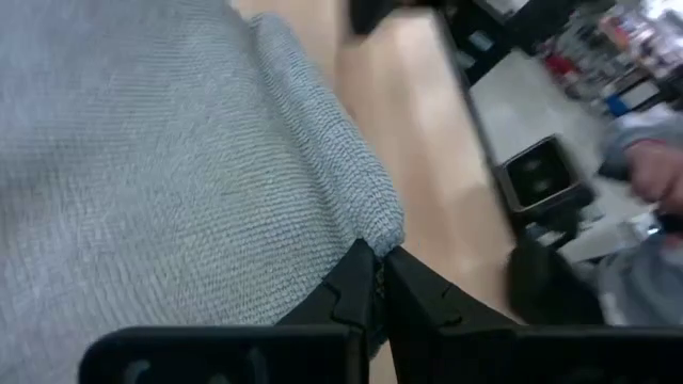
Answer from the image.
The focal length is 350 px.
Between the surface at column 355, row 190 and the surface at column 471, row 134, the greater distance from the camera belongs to the surface at column 471, row 134.
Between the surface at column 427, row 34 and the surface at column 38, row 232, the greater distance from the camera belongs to the surface at column 427, row 34.
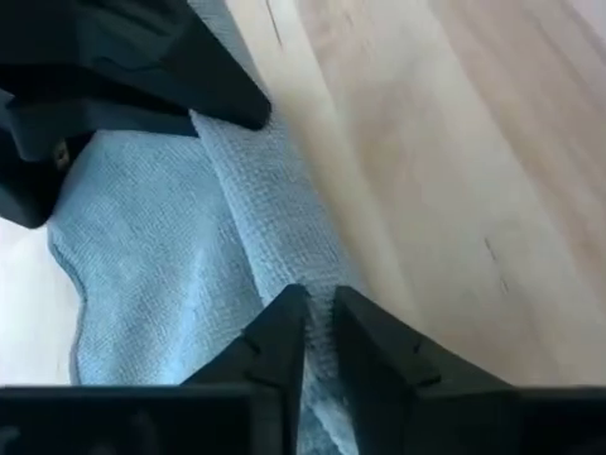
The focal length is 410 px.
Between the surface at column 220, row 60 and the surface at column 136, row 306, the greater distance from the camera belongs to the surface at column 136, row 306.
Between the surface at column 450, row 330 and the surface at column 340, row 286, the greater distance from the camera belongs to the surface at column 450, row 330.
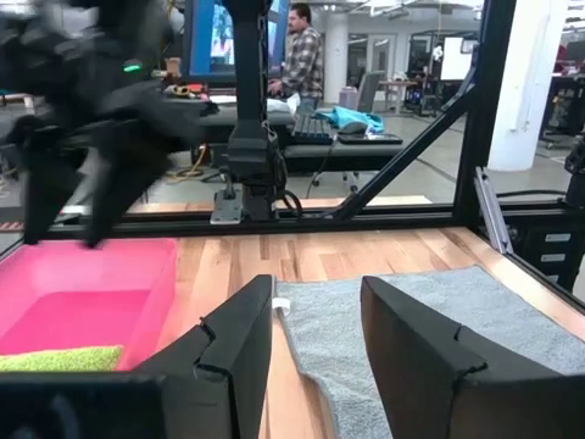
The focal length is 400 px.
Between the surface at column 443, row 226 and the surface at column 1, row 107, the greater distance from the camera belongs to the surface at column 1, row 107.
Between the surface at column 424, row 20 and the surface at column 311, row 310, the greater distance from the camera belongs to the surface at column 424, row 20.
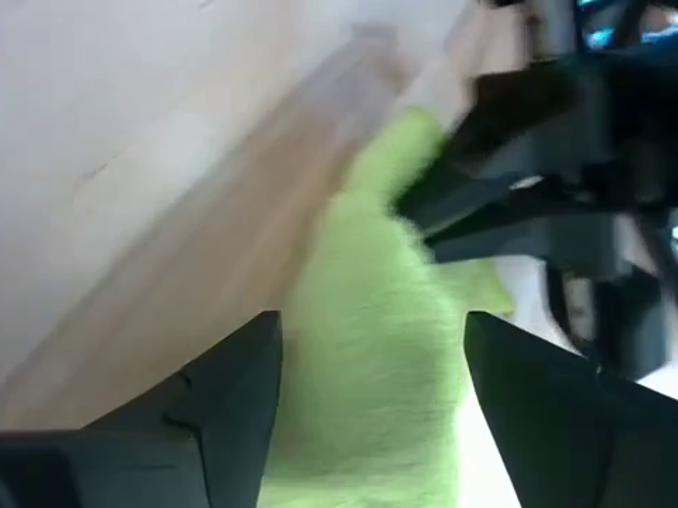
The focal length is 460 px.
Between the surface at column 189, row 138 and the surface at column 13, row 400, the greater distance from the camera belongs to the surface at column 189, row 138.
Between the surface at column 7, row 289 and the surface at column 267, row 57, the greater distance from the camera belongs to the surface at column 267, row 57.
